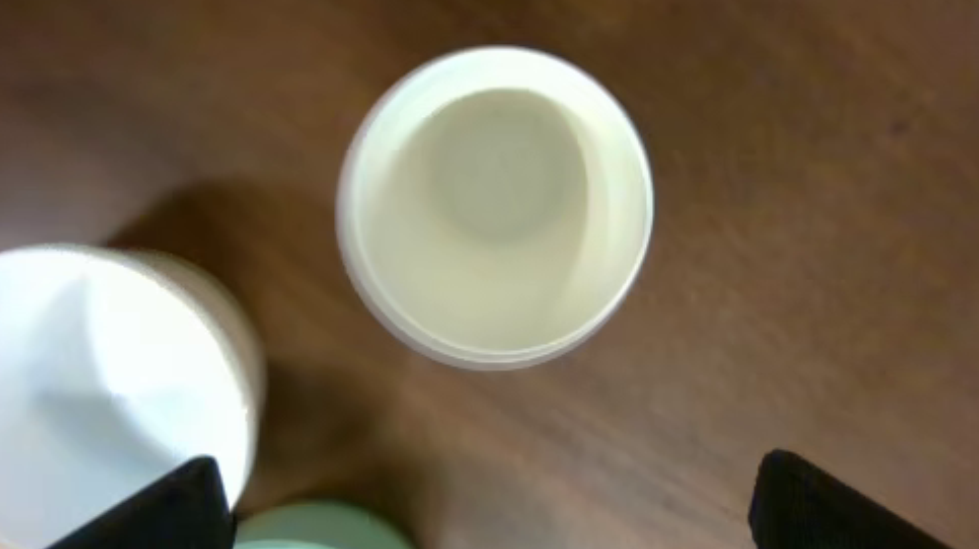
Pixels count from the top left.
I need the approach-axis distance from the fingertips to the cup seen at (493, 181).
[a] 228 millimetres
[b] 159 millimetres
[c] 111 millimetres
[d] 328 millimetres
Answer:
b
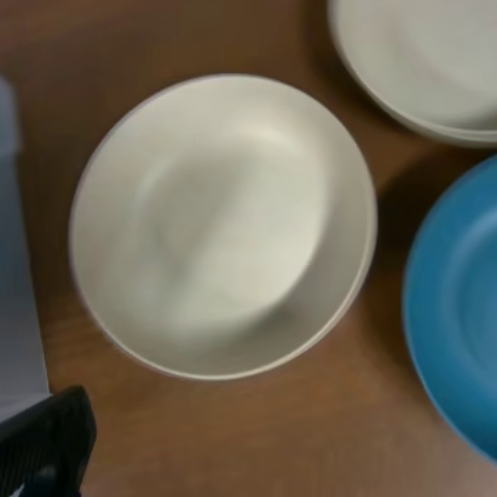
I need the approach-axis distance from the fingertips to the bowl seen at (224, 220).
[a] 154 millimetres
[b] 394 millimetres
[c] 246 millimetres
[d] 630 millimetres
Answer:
c
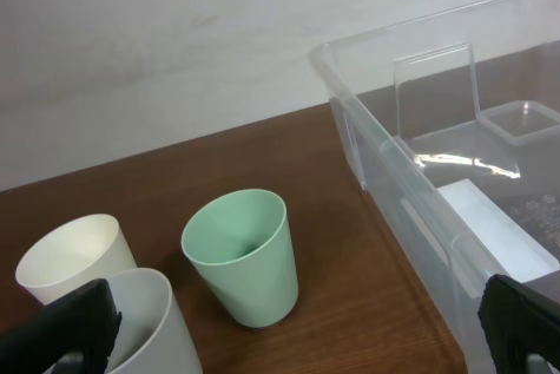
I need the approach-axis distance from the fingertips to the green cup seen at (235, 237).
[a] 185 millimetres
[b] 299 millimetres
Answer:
a
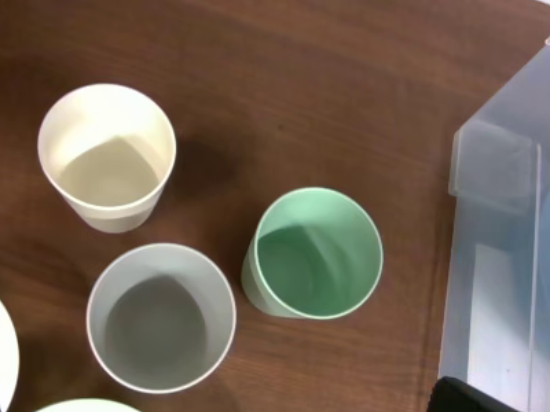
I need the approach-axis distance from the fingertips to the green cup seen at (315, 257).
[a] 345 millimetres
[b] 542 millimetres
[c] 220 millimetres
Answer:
c
